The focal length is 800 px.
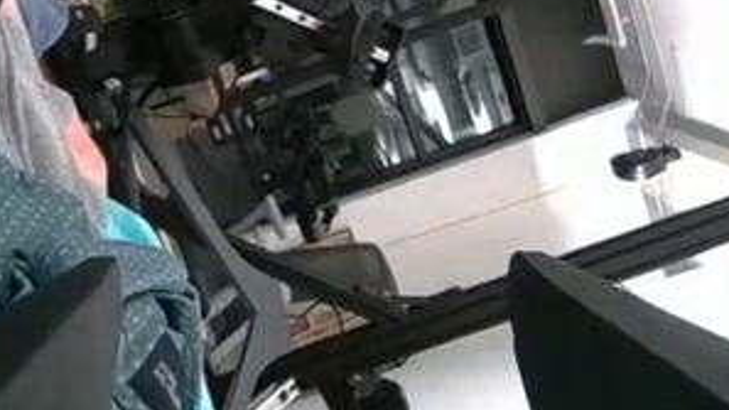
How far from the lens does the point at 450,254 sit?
15.042 ft

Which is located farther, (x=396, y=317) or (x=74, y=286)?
(x=396, y=317)

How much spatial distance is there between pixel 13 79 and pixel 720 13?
12.760 feet

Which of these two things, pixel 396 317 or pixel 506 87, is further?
pixel 506 87

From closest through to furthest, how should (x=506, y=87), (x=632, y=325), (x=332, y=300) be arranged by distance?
(x=632, y=325)
(x=332, y=300)
(x=506, y=87)

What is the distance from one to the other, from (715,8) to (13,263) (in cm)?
394.7

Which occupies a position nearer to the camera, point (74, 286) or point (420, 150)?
point (74, 286)

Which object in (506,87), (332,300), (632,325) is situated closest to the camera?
(632,325)

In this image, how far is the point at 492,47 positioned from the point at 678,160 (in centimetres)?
112.0

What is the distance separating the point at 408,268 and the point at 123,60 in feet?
12.81

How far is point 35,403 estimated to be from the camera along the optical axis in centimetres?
7.0

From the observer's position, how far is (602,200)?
458.9cm

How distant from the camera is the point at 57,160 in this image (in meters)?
0.43

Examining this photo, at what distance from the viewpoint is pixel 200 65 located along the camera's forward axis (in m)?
0.73

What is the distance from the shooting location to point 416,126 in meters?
4.54

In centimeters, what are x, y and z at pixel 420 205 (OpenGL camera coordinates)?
(29.5, 0.6, -457.7)

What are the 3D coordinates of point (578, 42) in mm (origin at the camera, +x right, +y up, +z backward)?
(1169, 913, -4598)

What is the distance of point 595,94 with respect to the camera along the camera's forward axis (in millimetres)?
4622

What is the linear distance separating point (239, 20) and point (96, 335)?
59.8 centimetres

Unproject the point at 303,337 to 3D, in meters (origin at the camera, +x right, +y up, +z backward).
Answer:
(-0.067, -0.137, -0.838)

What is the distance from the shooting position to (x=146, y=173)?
77.8cm

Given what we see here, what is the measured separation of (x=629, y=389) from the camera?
3.36 inches

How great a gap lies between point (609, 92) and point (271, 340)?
417.4 centimetres
